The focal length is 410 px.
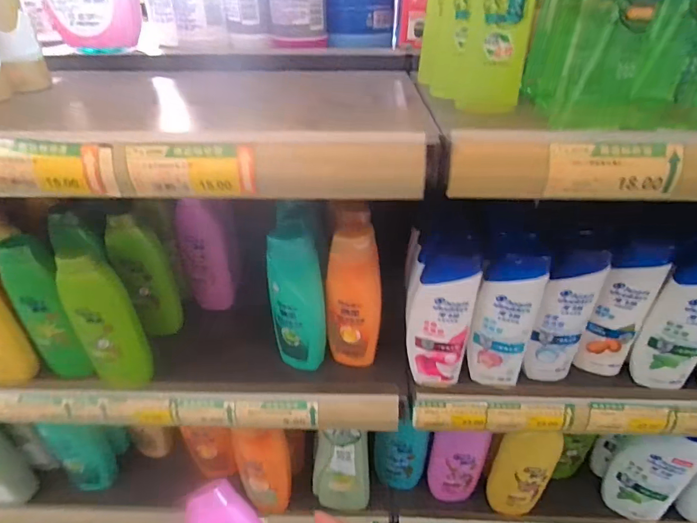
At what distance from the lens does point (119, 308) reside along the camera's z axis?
15.58 inches

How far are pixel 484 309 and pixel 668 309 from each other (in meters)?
0.175

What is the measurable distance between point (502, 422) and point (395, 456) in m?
0.197

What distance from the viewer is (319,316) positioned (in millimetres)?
430

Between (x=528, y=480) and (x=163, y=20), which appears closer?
(x=528, y=480)

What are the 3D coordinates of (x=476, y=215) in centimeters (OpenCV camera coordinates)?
(12.5, -4.5, 40.3)

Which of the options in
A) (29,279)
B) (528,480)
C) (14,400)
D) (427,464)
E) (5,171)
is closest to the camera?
(5,171)

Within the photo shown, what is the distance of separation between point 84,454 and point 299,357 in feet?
1.254

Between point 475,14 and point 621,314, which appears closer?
point 475,14

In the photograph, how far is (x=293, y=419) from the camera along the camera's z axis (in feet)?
1.448

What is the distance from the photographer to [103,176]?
0.289 meters

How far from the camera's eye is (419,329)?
40.7 centimetres

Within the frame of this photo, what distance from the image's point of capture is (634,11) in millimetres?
247

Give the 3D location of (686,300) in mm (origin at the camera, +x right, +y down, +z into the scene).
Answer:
(312, 36, 383)

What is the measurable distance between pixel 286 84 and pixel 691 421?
0.602 m

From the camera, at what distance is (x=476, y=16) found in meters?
0.307

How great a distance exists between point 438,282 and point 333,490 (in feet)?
1.187

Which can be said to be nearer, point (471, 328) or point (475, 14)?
point (475, 14)

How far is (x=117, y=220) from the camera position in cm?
43.8

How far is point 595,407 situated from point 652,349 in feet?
0.267

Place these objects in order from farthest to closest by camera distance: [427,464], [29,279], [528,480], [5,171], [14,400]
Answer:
[427,464] > [528,480] > [14,400] > [29,279] > [5,171]

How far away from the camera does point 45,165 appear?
28.7cm

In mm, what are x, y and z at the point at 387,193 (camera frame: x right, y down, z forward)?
(28, -48, 295)
